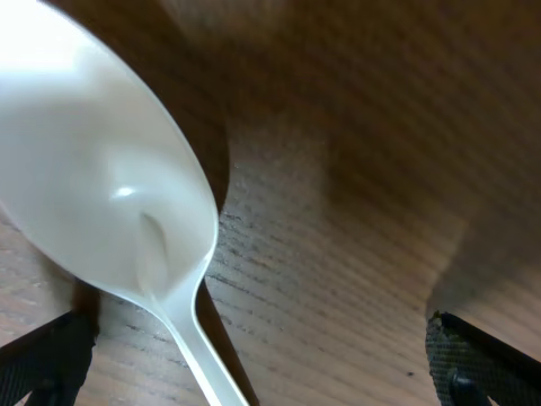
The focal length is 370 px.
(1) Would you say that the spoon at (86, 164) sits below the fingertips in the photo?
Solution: No
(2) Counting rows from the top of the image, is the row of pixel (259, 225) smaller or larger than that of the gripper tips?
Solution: Smaller
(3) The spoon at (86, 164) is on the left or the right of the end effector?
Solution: Left
